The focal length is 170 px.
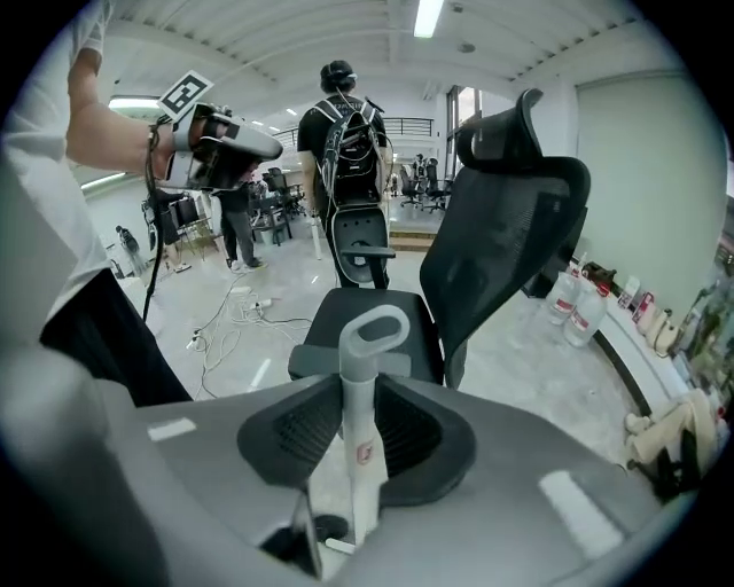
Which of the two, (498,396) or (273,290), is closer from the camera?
(498,396)

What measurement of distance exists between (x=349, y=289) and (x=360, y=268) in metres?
0.221

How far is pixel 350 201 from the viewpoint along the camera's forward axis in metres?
0.899

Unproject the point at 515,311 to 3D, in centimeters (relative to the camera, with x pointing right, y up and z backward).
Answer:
(142.6, -21.4, -130.0)

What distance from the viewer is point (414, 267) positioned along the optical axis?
210.6 centimetres

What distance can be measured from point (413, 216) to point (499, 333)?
117.28 inches

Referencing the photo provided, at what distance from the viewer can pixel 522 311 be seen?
4.227 feet

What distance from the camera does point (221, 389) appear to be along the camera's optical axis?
905mm

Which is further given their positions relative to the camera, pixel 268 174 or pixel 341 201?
pixel 268 174

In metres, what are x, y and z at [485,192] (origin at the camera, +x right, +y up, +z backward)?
(0.309, 0.243, -0.348)

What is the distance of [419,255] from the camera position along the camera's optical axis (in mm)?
2394

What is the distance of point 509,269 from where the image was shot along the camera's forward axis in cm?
26.1

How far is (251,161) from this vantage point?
0.573 feet

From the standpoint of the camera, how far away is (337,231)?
3.233 ft

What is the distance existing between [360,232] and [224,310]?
171.4 cm

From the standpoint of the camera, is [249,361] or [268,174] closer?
[249,361]

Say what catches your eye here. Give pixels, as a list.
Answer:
- broom handle (358, 441)

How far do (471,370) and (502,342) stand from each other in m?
0.408
